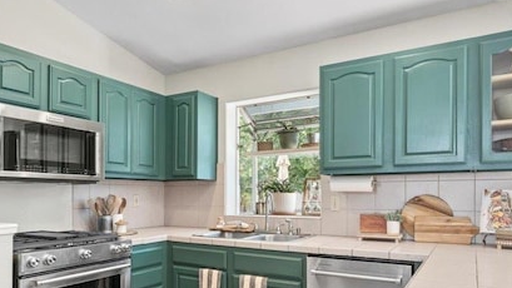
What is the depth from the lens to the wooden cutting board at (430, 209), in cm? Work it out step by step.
Opposite edges: (402, 227), (449, 205)
True size parallel to the image plane ≈ 36.2 cm
Apparent size = √((449 - 402)² + (227 - 205)²) = 52 px
Focal length ≈ 380 px
Distance = focal length × true size / apparent size = 380 × 36.2 / 52 = 264.5 cm
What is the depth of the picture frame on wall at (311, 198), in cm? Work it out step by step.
Opposite edges: (311, 178), (311, 215)
True size parallel to the image plane ≈ 32.0 cm
Apparent size = 215 - 178 = 37 px
Distance = focal length × true size / apparent size = 380 × 32.0 / 37 = 328.6 cm
